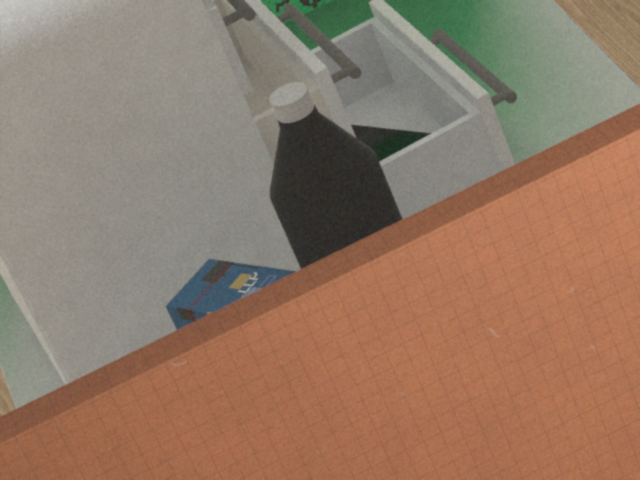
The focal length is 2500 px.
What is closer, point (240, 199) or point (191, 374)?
point (191, 374)

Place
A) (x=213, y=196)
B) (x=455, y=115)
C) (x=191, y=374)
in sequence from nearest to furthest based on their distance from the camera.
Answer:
(x=191, y=374)
(x=213, y=196)
(x=455, y=115)

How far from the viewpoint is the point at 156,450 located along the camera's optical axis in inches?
45.76

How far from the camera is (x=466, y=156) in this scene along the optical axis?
2.21m

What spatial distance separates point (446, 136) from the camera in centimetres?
219.4

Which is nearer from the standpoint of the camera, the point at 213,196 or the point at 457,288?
the point at 457,288

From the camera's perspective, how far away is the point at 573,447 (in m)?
1.23

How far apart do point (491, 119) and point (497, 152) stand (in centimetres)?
3.4

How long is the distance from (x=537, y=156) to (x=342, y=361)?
13.2 cm

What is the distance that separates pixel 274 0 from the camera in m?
2.61

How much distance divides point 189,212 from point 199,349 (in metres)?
0.97

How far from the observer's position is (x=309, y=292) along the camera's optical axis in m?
1.15

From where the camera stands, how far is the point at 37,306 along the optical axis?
2100mm

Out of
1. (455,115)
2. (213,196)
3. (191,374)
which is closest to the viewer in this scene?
(191,374)

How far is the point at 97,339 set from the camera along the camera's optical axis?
213.5 centimetres

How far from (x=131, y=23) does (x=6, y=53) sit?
0.344 feet

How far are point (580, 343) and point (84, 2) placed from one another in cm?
88.5

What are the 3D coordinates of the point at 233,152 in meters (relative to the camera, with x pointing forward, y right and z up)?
(2.106, -0.073, 0.074)

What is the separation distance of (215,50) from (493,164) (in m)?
0.30

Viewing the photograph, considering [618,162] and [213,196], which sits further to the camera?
[213,196]

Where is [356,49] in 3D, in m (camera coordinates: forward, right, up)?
(2.401, 0.035, 0.183)

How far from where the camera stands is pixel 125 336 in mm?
2143

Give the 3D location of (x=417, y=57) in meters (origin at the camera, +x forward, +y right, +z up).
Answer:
(2.312, 0.090, 0.169)
